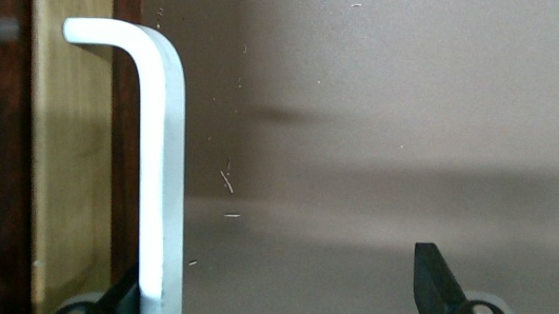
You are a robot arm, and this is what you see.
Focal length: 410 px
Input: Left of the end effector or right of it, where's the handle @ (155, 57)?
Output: Left
